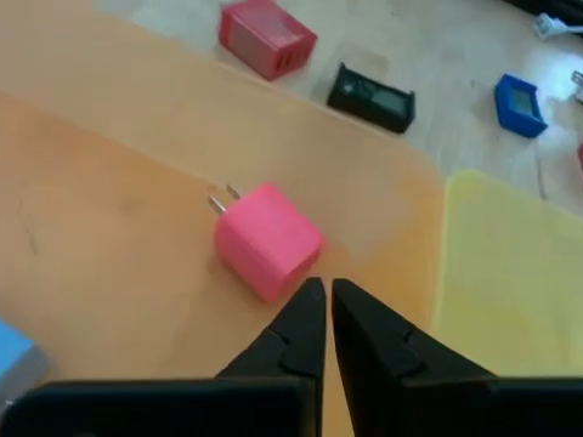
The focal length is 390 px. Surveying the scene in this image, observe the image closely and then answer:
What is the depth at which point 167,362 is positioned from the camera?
157 mm

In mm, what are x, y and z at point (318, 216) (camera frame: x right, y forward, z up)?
(15, 220, 1)

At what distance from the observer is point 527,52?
1.442 feet

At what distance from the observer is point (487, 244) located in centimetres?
19.1

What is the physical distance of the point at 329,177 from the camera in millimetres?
241

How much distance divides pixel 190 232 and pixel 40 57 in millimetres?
150

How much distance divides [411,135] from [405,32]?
156 mm

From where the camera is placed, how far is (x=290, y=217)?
6.80 inches

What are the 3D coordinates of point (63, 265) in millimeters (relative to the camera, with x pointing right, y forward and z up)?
(-98, 168, -20)

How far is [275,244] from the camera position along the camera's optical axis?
16.4 centimetres

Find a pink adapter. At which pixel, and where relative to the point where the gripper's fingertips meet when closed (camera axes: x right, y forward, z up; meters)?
(267, 240), offset (-0.020, 0.055, 0.011)

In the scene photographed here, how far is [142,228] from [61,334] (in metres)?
0.057

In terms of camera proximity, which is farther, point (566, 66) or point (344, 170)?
point (566, 66)

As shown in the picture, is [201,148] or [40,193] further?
[201,148]

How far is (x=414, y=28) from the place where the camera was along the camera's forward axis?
0.398 m

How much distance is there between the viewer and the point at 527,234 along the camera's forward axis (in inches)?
7.10

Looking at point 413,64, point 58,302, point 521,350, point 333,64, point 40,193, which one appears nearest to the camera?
point 58,302

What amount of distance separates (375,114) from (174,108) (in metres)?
0.138
